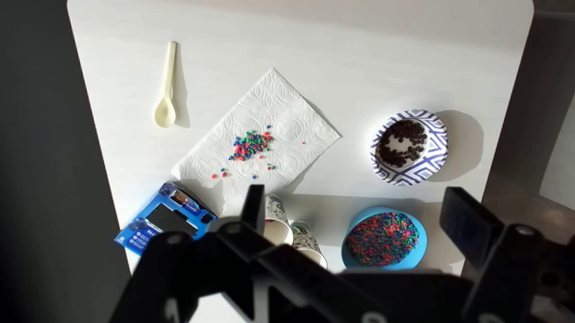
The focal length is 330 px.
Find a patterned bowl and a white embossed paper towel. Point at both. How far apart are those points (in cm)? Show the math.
Patterned bowl: at (408, 175), depth ≈ 64.6 cm
White embossed paper towel: at (272, 106), depth ≈ 59.4 cm
Offset across the image ≈ 29.2 cm
Depth offset = 64.6 − 59.4 = 5.2 cm
Distance = √(offset across the image² + depth offset²) = √(29.2² + 5.2²) = 29.7 cm
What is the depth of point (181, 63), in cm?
55.4
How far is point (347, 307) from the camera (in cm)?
7.2
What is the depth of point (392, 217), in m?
0.66
